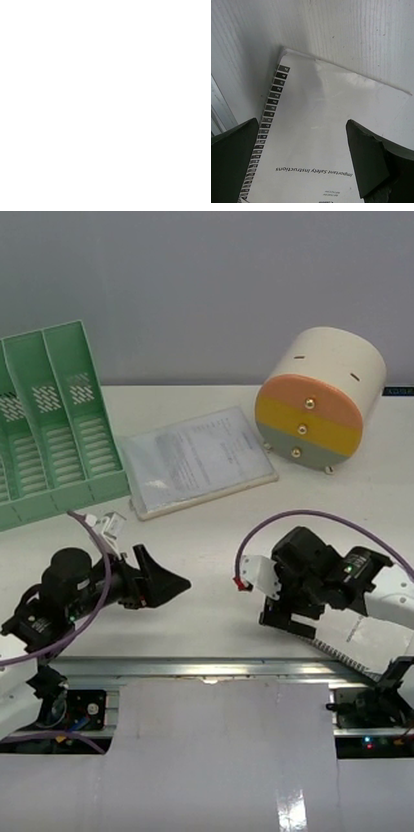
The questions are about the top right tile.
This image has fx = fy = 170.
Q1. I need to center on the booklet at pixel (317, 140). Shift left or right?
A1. Right

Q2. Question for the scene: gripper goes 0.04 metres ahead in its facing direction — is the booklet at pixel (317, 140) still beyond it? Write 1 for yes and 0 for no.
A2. 0

